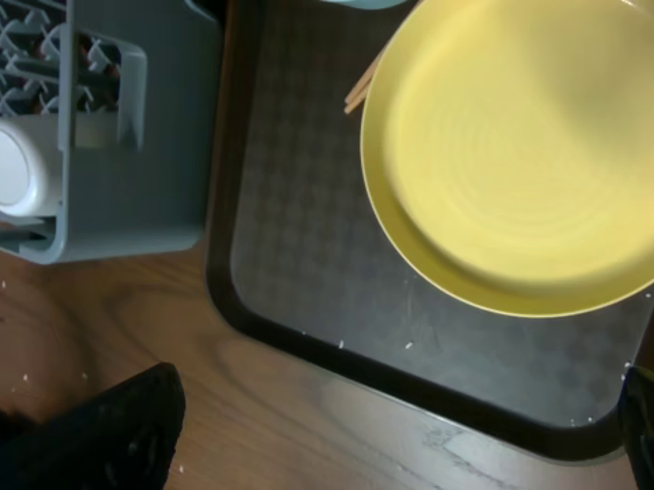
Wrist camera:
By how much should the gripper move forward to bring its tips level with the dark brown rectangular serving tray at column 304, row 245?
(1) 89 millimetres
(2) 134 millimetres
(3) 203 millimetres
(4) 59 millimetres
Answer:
3
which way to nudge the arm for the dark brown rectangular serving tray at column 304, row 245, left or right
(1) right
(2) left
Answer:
2
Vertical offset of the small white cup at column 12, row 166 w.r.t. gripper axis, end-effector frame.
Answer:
up: 8 millimetres
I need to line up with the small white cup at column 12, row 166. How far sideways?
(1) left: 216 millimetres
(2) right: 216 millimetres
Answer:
1
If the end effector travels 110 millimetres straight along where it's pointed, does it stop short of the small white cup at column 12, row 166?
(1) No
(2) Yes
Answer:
2
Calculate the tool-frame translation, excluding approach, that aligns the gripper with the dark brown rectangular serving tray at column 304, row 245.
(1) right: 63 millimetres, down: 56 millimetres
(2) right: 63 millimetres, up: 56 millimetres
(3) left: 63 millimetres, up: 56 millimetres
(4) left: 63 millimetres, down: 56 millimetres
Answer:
4
